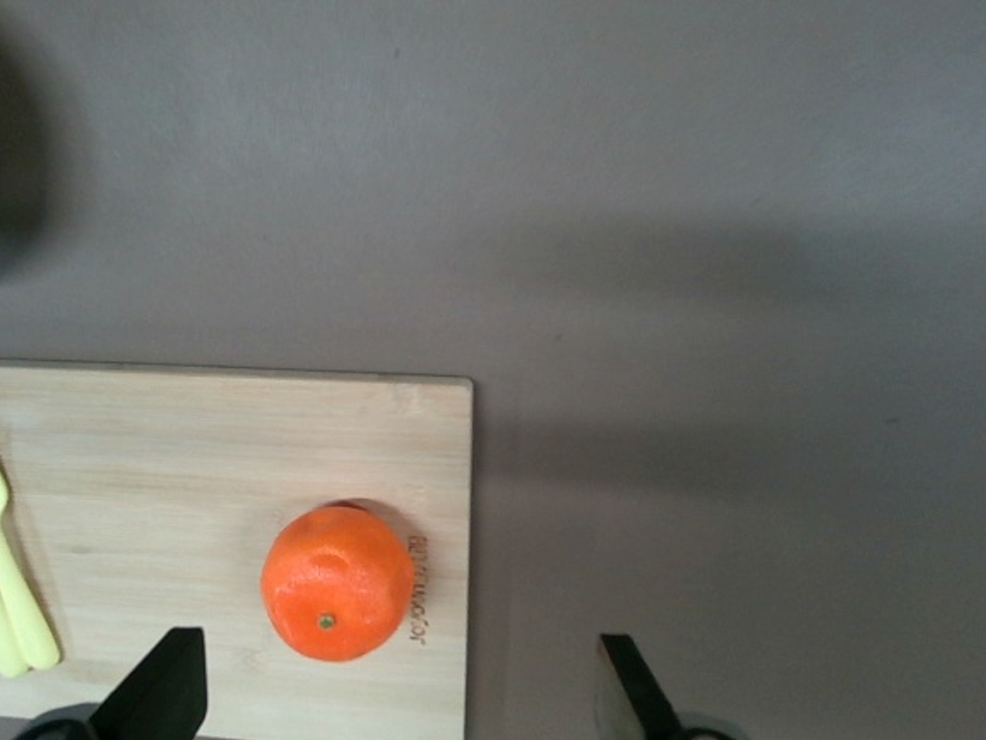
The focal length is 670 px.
> With 12 o'clock as straight ahead, which is closer to the direction of the orange at (338, 578) for a viewer at the camera looking where it looks: 3 o'clock or 9 o'clock? Return JSON.
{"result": "9 o'clock"}
> If you kept only the pixel columns with index above width / 2, would the orange at (338, 578) still be visible? Return JSON.
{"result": "no"}
